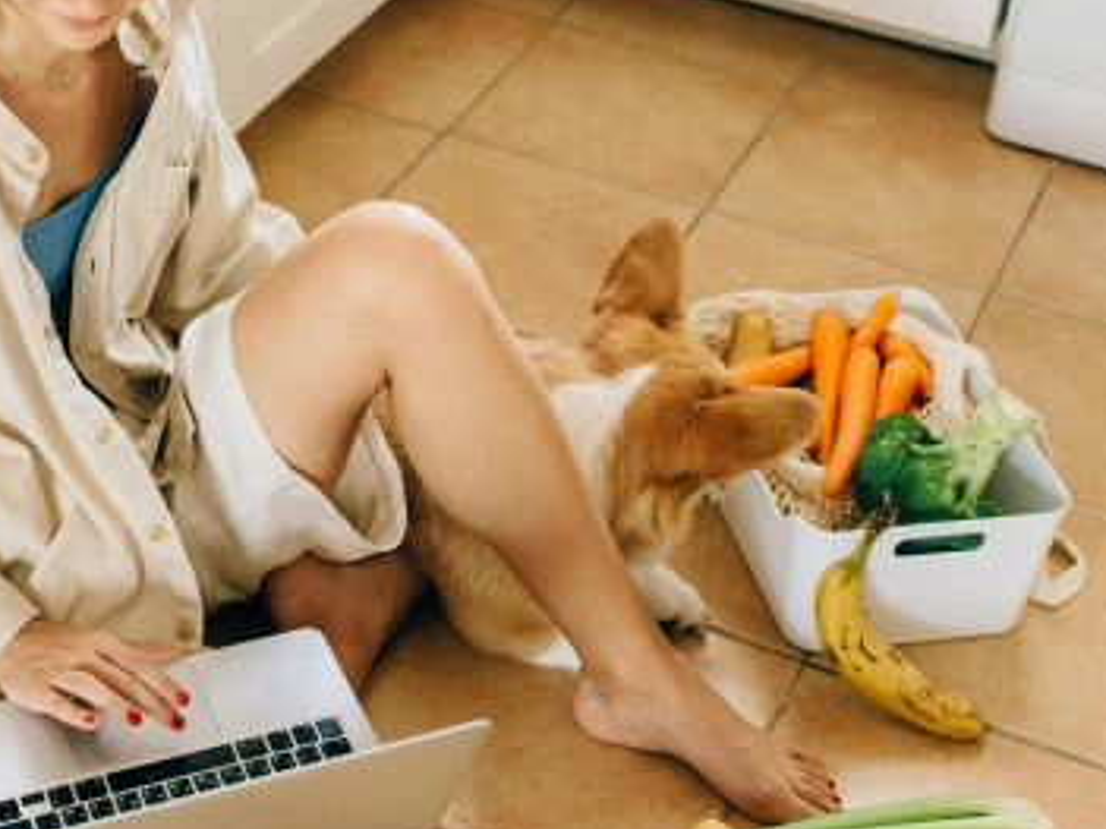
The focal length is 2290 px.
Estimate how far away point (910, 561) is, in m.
1.852
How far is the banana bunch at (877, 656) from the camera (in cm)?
178.1
